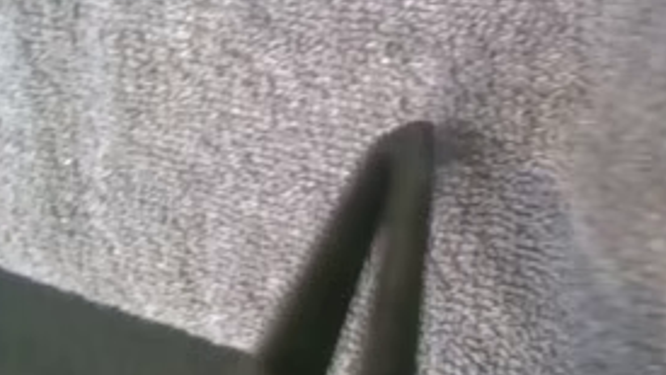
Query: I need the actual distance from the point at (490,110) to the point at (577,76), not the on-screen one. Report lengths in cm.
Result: 1.7
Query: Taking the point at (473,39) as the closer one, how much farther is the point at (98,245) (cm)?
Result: 7.3
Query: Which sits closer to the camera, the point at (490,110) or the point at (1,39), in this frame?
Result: point at (490,110)
